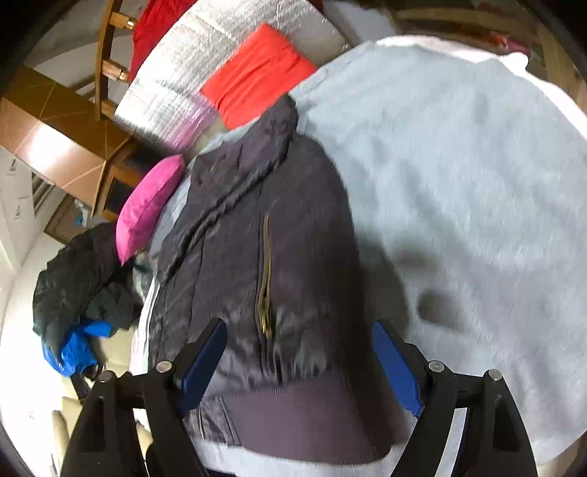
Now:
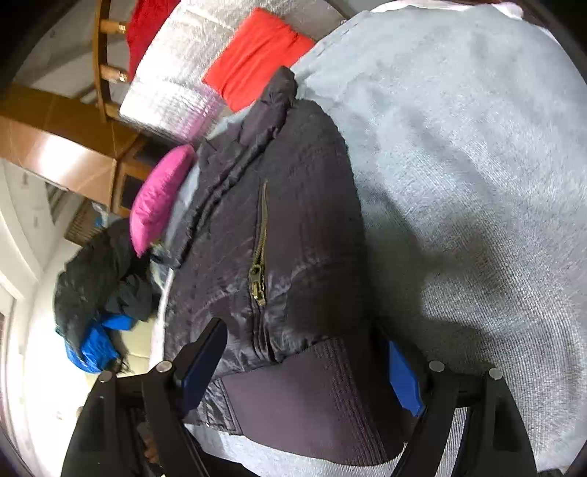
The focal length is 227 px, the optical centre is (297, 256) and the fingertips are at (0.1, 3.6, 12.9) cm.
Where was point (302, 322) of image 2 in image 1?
[313, 354]
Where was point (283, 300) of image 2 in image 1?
[293, 336]
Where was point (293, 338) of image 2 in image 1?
[304, 366]
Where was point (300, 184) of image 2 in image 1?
[305, 227]
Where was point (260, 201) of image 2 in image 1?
[262, 234]
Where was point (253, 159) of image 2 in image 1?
[252, 188]
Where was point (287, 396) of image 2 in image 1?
[293, 412]
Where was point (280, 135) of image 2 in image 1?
[281, 170]
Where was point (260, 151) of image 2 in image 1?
[259, 181]
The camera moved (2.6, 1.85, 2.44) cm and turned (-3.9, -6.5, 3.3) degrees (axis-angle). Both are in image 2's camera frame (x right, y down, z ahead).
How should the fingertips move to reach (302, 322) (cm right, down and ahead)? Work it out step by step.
Same point in image 1: (313, 354)
Lens distortion: small
Without the rotation = (313, 354) rotated by (3.9, 6.5, -3.3) degrees = (344, 336)
Disparity in x = 344 − 302 = 42 px
Pixels from centre = 344 − 297 = 47 px
Depth = (focal length × move right − pixels from centre × move ahead) ÷ disparity = (227 × 2.6 − 47 × 2.44) ÷ 42 = (590.2 − 114.68) ÷ 42 = 475.52 ÷ 42 = 11.3 cm
Right of the camera = (x − centre x) × depth ÷ focal length = (302 − 297) × 11.3 ÷ 227 = 0.2 cm
Down from the camera = (y − centre y) × depth ÷ focal length = (322 − 256) × 11.3 ÷ 227 = 3.3 cm
Offset = (right, down, depth) − fingertips = (0.2, 3.3, 11.3) − (0.1, 3.6, 12.9) = (0.1, -0.3, -1.6) cm
Would the fingertips close on that exact spot? yes
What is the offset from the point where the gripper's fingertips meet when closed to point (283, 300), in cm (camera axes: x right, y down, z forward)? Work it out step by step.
Same point in image 1: (293, 336)
Lens distortion: small
Without the rotation = (293, 336) rotated by (3.9, 6.5, -3.3) degrees = (323, 319)
Disparity in x = 323 − 283 = 40 px
Pixels from centre = 323 − 297 = 26 px
Depth = (focal length × move right − pixels from centre × move ahead) ÷ disparity = (227 × 2.6 − 26 × 2.44) ÷ 40 = (590.2 − 63.44) ÷ 40 = 526.76 ÷ 40 = 13.2 cm
Right of the camera = (x − centre x) × depth ÷ focal length = (283 − 297) × 13.2 ÷ 227 = -0.8 cm
Down from the camera = (y − centre y) × depth ÷ focal length = (300 − 256) × 13.2 ÷ 227 = 2.6 cm
Offset = (right, down, depth) − fingertips = (-0.8, 2.6, 13.2) − (0.1, 3.6, 12.9) = (-0.9, -1.0, 0.3) cm
Would the fingertips close on that exact spot? maybe
